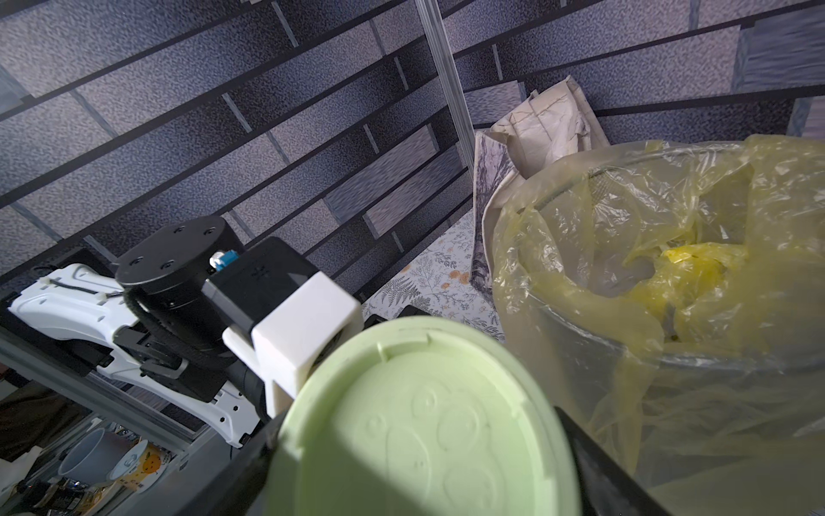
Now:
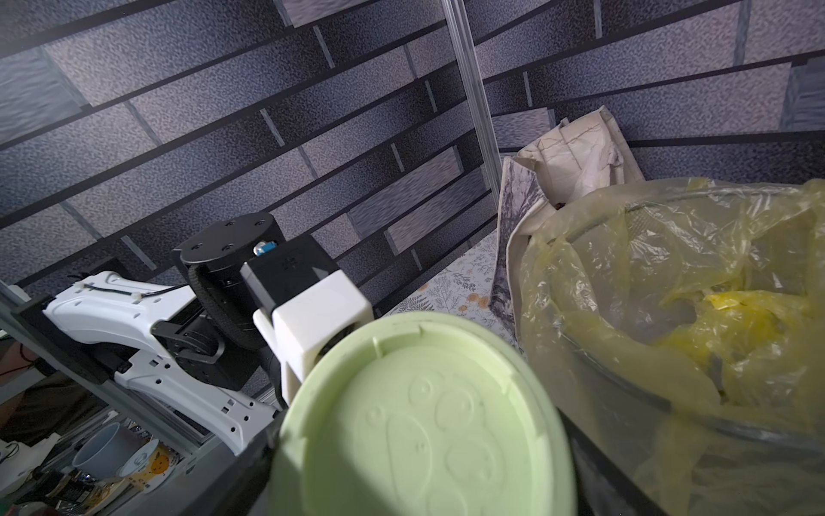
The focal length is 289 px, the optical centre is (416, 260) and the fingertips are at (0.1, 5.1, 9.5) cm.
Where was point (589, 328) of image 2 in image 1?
[554, 286]
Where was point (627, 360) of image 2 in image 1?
[587, 311]
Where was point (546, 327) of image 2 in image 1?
[515, 289]
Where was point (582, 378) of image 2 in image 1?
[547, 332]
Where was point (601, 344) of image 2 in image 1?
[564, 299]
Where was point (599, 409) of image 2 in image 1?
[563, 358]
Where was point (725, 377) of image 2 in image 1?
[676, 322]
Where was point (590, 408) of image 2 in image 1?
[556, 359]
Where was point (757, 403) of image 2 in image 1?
[701, 340]
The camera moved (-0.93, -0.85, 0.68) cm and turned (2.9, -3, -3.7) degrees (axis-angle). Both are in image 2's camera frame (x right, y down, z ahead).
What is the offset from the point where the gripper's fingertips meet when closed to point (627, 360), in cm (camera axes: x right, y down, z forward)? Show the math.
Same point in image 1: (587, 311)
Lens distortion: small
Without the rotation = (587, 311) rotated by (-2.9, 3, 3.7) degrees = (606, 340)
Disparity in x = 606 - 627 = -21 px
Pixels from centre = 606 - 416 = 190 px
Depth = (focal length * move right - pixels from centre * move ahead) / disparity = (289 * (-0.93) - 190 * 0.68) / (-21) = (-268.77 - 129.2) / (-21) = -397.97 / (-21) = 19.0 cm
Right of the camera: about 13.9 cm
Down from the camera: about 6.1 cm
From the fingertips = (right, down, depth) - fingertips = (13.9, 6.1, 19.0) - (0.1, 5.1, 9.5) = (13.8, 1.0, 9.5) cm
If I closed now, would that point be between the fingertips? no
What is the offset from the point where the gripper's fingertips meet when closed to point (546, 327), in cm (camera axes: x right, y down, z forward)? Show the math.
Same point in image 1: (515, 289)
Lens distortion: small
Without the rotation = (515, 289) rotated by (-2.9, 3, 3.7) degrees = (530, 312)
Disparity in x = 530 - 546 = -16 px
Pixels from centre = 530 - 416 = 114 px
Depth = (focal length * move right - pixels from centre * move ahead) / disparity = (289 * (-0.93) - 114 * 0.68) / (-16) = (-268.77 - 77.52) / (-16) = -346.29 / (-16) = 21.6 cm
Right of the camera: about 9.8 cm
Down from the camera: about 4.7 cm
From the fingertips = (right, down, depth) - fingertips = (9.8, 4.7, 21.6) - (0.1, 5.1, 9.5) = (9.7, -0.4, 12.1) cm
If I closed now, would that point be between the fingertips? no
